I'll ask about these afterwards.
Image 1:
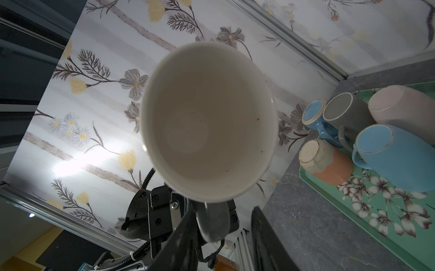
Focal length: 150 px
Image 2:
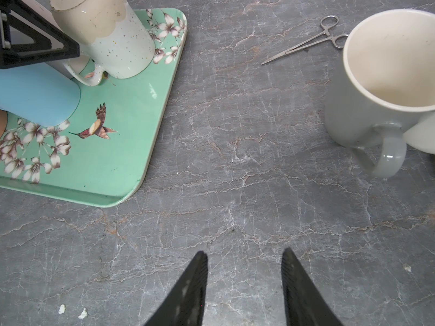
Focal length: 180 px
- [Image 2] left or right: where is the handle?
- right
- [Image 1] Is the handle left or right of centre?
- right
